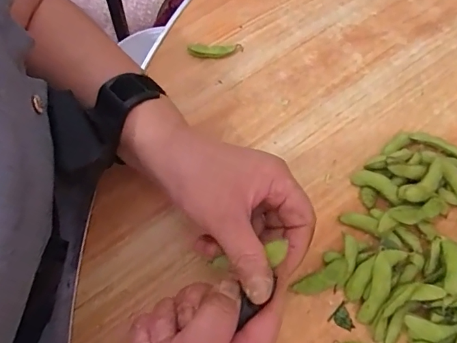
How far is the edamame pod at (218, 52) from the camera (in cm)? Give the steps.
Edge pixels: (187, 50), (243, 50)
Real size ≈ 5.5 cm
Apparent size = 243 - 187 = 56 px
Focal length ≈ 440 px
Depth = focal length · real size / apparent size = 440 · 5.5 / 56 = 43.2 cm
